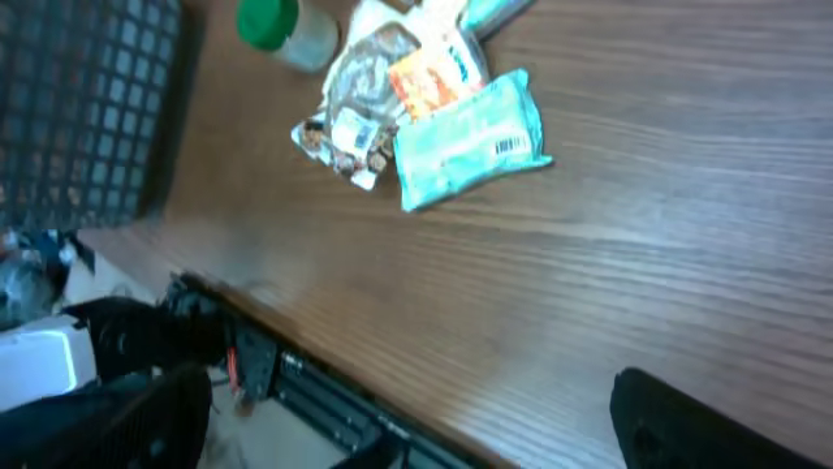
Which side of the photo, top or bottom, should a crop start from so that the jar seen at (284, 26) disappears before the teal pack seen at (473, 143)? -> top
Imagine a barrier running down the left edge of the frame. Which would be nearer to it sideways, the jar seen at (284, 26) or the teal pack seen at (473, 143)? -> the jar
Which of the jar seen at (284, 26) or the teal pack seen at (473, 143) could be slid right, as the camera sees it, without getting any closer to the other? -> the teal pack
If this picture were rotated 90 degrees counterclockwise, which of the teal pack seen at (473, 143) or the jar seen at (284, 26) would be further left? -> the jar
